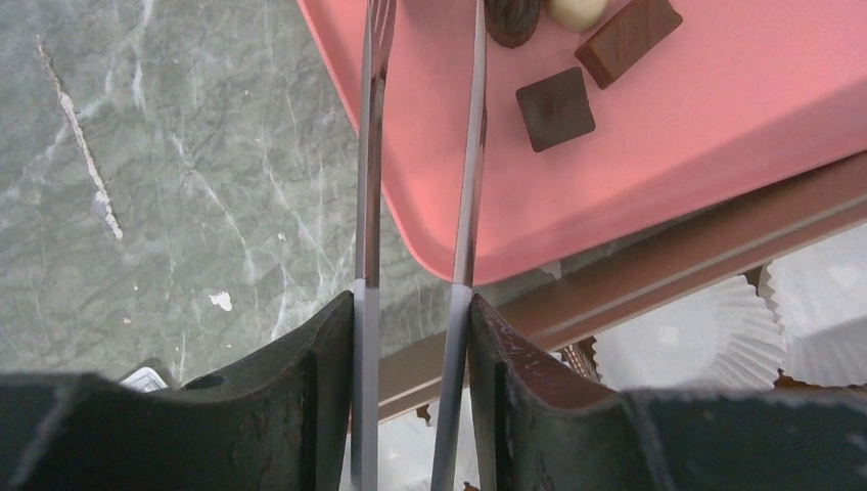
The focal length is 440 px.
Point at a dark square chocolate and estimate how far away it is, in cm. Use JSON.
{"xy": [552, 99], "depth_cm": 17.9}
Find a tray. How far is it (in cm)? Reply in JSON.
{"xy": [732, 112], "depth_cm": 18.8}
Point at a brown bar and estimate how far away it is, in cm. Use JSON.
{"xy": [648, 19], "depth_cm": 17.2}
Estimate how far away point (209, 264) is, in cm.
23.9
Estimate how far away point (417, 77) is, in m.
0.198
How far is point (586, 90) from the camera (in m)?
0.177
